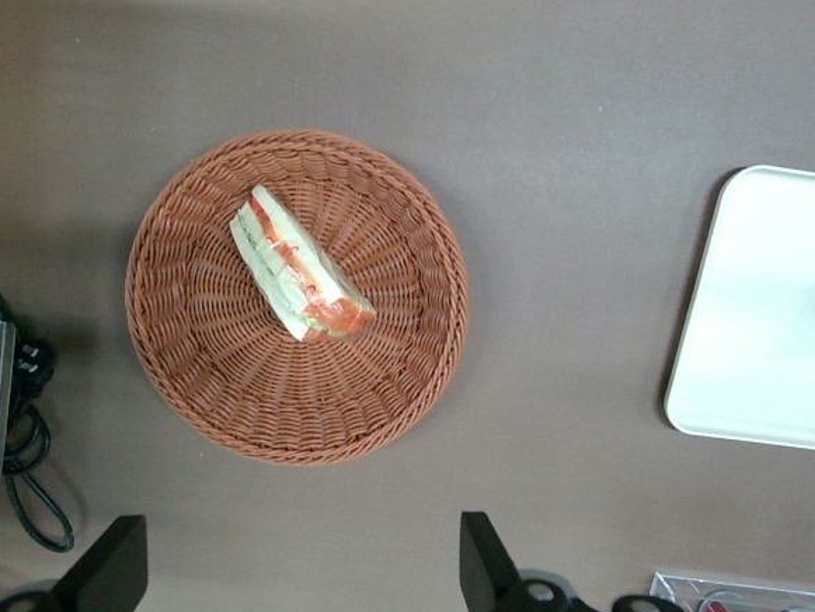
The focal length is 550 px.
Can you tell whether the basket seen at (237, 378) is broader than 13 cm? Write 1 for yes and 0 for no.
1
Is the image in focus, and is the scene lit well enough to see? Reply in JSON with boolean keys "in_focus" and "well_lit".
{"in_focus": true, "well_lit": true}
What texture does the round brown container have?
It has a woven, wicker-like texture.
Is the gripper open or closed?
The gripper is open, with its two black fingers wide apart.
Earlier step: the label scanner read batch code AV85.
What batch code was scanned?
Batch code AV85
